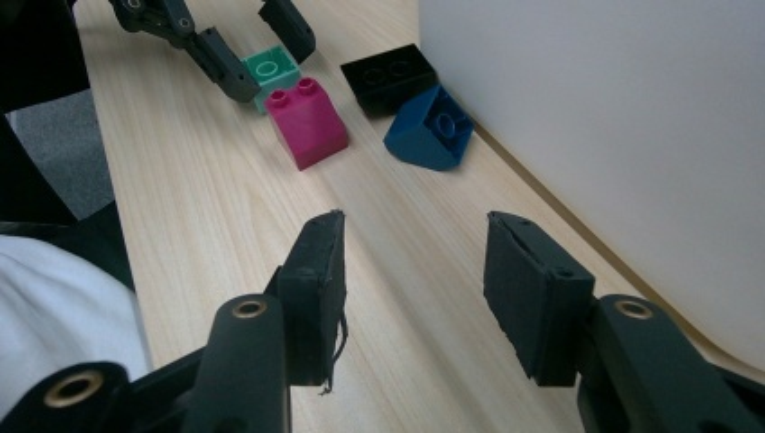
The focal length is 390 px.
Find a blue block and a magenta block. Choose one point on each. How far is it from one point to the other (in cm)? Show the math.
Blue block: at (426, 139), depth ≈ 19.5 cm
Magenta block: at (307, 121), depth ≈ 20.8 cm
Difference across the image ≈ 6.3 cm
Depth difference = 20.8 − 19.5 = 1.3 cm
Straight-line distance = √(difference across the image² + depth difference²) = √(6.3² + 1.3²) = 6.4 cm
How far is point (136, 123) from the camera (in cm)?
25.2
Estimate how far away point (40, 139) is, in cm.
121.0
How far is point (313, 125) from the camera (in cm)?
20.9
